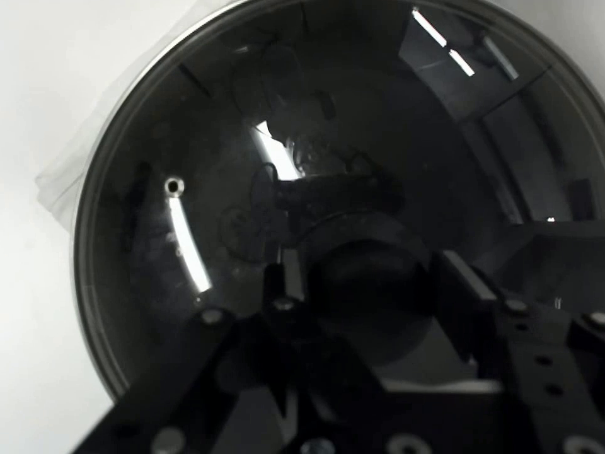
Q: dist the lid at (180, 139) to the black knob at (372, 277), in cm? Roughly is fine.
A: 10 cm
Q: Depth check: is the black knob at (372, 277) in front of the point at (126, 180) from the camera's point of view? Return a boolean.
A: true
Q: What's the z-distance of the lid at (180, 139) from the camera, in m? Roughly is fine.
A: 0.19 m
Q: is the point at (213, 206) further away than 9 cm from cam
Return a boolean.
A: true
